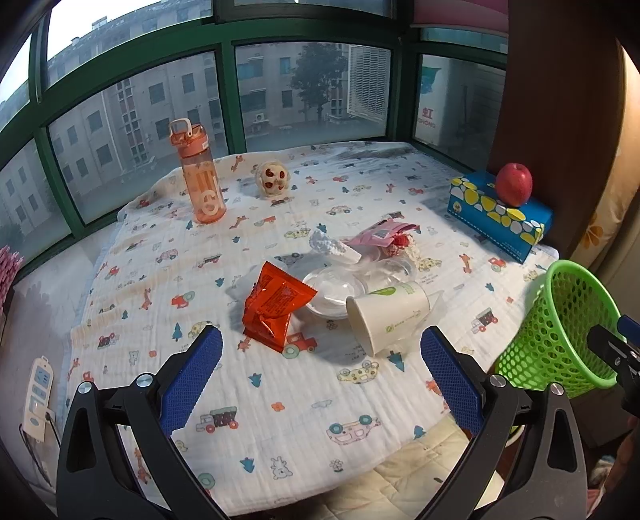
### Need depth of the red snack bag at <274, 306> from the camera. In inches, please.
11.7

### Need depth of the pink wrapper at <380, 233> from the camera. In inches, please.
14.9

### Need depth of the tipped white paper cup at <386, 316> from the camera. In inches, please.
9.8

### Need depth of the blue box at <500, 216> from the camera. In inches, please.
14.8

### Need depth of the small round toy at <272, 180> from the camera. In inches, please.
20.9

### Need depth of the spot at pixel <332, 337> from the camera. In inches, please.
11.9

